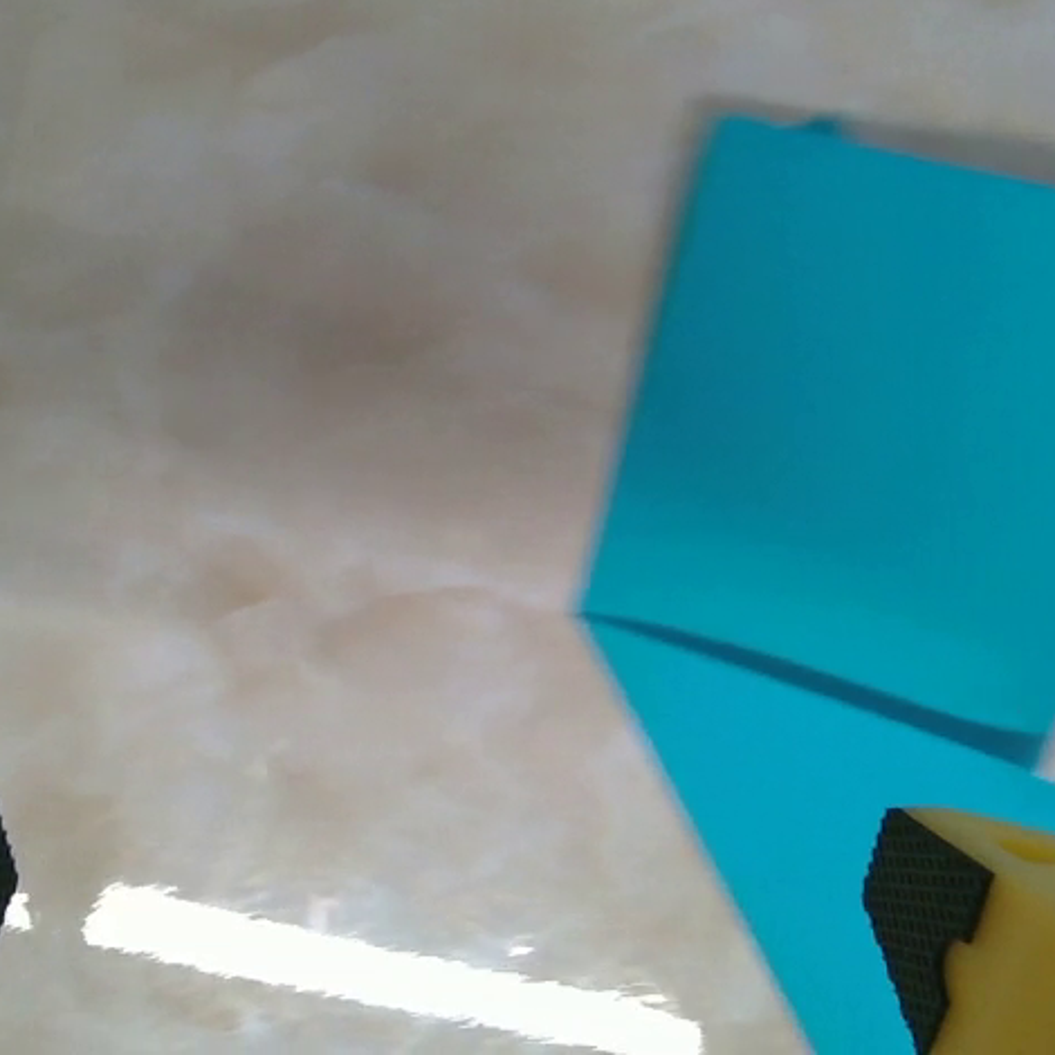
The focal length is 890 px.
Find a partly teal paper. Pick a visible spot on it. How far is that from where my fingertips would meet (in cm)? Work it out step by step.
Where the fingertips would meet: at (439, 846), depth ≈ 9.4 cm
Partly teal paper: at (898, 425), depth ≈ 17.9 cm
Forward = object depth - fingertip depth = 17.9 - 9.4 = 8.5 cm
Right of the fingertips ≈ 9.5 cm
Down from the fingertips ≈ -5.4 cm
Total distance = √(forward² + right² + down²) = √(8.5² + 9.5² + (-5.4)²) = 13.8 cm
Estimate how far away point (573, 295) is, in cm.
16.8
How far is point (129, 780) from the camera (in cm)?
16.2
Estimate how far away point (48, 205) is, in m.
0.153
